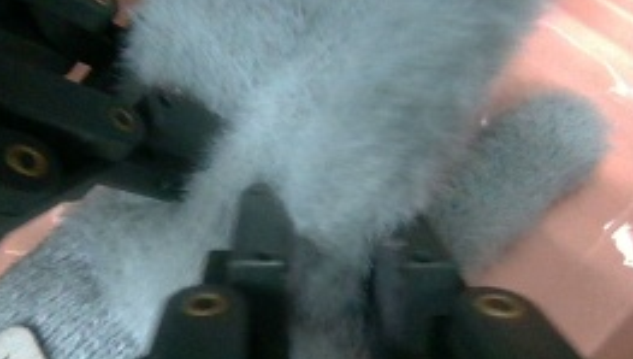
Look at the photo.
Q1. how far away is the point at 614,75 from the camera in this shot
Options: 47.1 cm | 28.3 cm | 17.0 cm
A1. 17.0 cm

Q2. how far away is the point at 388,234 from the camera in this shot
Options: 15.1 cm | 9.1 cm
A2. 9.1 cm

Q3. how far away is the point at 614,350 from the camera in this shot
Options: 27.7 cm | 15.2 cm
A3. 15.2 cm

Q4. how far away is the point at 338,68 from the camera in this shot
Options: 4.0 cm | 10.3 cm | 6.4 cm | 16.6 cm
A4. 10.3 cm

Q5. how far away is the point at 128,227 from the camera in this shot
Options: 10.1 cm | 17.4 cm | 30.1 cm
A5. 10.1 cm

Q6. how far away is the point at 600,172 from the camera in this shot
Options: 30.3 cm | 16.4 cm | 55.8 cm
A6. 16.4 cm

